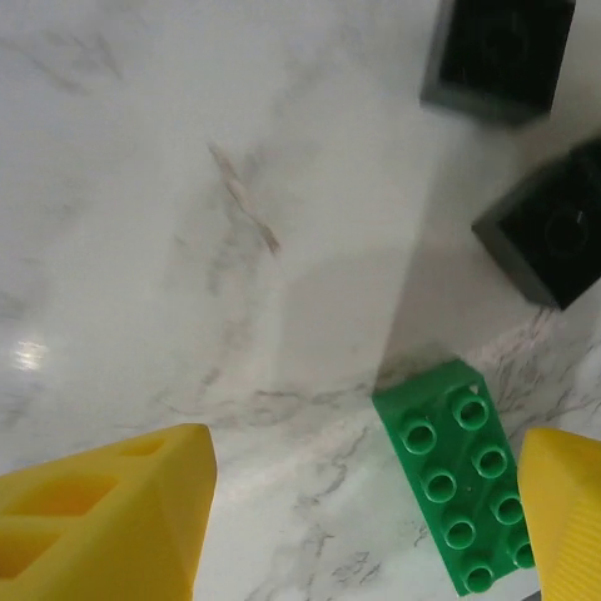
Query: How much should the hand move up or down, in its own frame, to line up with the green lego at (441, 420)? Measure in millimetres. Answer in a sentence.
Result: In the gripper frame, the vertical correction needed to align with the green lego at (441, 420) is 24 millimetres down.
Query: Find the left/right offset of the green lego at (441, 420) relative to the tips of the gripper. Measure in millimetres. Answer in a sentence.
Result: The sideways correction needed to align the end effector with the green lego at (441, 420) is 20 millimetres to the right.
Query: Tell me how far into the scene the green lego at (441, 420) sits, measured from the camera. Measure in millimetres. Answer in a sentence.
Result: The distance between the lens and the green lego at (441, 420) is 137 millimetres.
